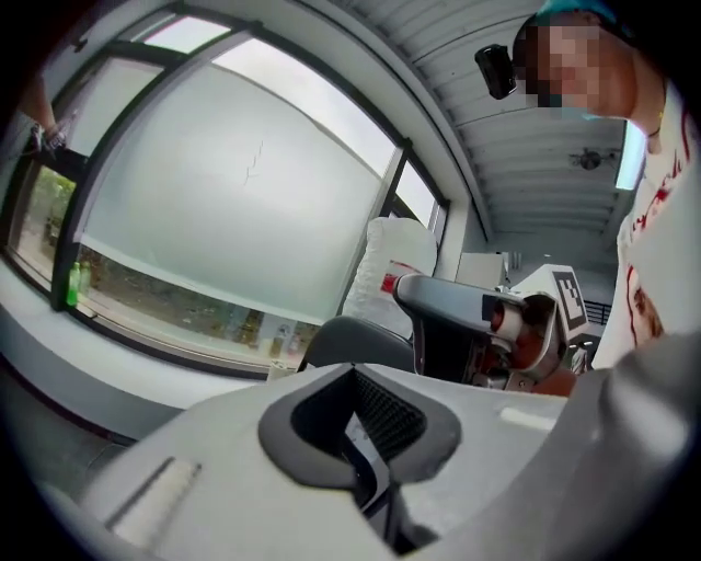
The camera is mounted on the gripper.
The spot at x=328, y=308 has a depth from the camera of 42.4 inches.
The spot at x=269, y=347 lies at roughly 38.5 inches from the camera.
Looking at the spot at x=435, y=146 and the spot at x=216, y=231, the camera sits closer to the spot at x=216, y=231.
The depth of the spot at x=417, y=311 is 4.9 inches.
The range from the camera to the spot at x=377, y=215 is 43.4 inches.
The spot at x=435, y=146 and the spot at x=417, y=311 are 69.2 inches apart.
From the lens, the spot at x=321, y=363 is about 17.0 inches away.
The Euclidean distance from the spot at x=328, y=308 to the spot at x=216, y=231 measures 30.6 inches.
